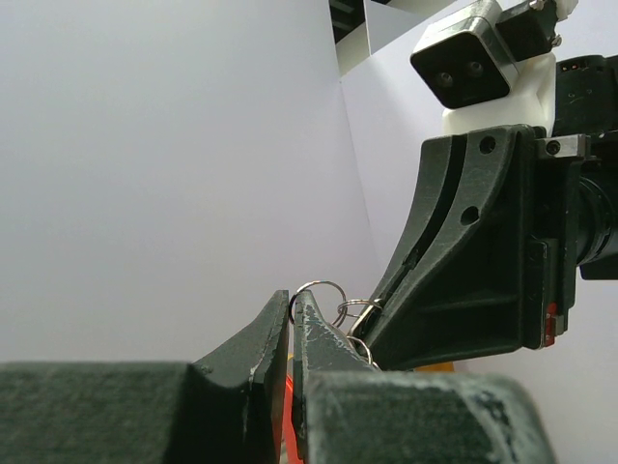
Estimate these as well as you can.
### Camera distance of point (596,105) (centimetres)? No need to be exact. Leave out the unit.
21

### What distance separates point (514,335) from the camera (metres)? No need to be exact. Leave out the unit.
0.17

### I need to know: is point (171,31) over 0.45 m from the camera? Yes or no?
yes

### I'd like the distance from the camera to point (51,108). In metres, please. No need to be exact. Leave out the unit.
0.57

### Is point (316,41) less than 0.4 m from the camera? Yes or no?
no

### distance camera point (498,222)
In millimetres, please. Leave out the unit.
167

